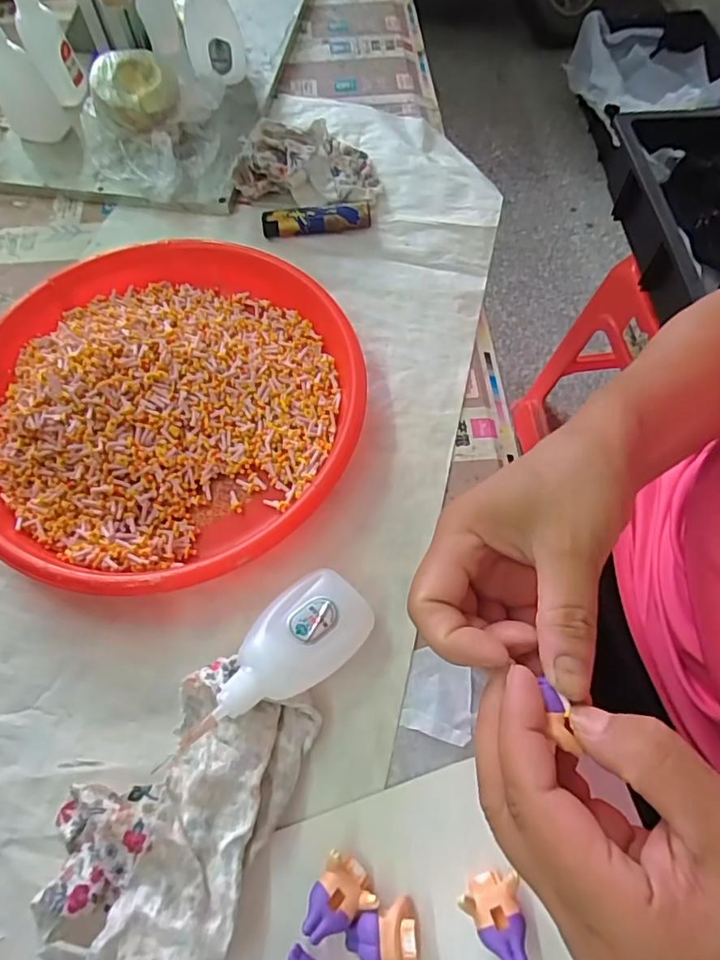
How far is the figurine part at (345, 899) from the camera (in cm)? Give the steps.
Edge pixels: (301, 931), (372, 880)
Physical span: about 3.7 cm
Span in pixels = sqrt((372 - 301)^2 + (931 - 880)^2) = 87 px
Focal length: about 560 px
Depth = focal length * physical span / span in pixels = 560 * 3.7 / 87 = 23.8 cm
